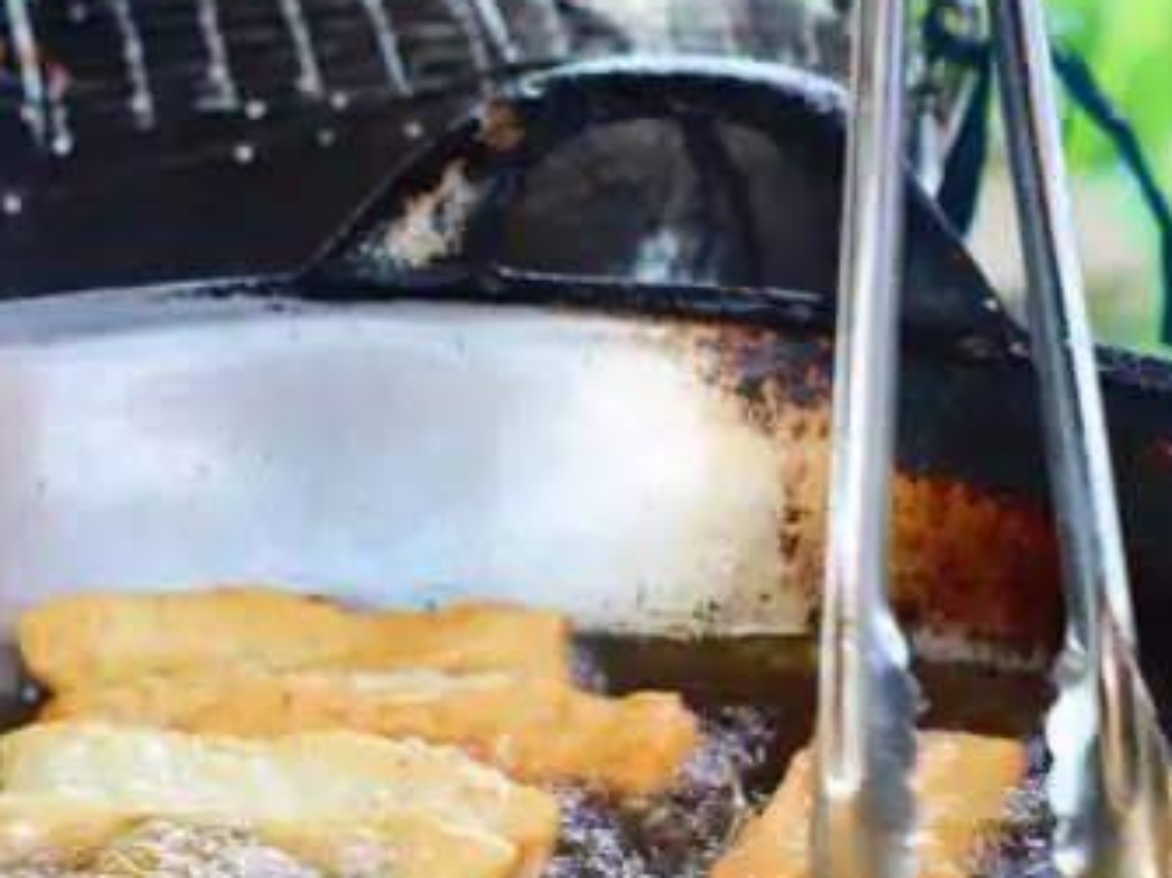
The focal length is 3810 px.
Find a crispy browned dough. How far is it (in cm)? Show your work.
Position in the image: (425, 715)
Endpoints: (47, 701), (697, 743)
Size in pixels = sqrt((697 - 47)^2 + (743 - 701)^2) = 651 px
Actual size ≈ 15.3 cm
Depth = focal length * actual size / size in pixels = 3810 * 15.3 / 651 = 89.5 cm
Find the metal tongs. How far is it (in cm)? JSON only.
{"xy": [1082, 498], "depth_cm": 75.2}
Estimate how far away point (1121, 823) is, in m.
0.763
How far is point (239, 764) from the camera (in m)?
0.874
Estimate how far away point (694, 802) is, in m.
0.865
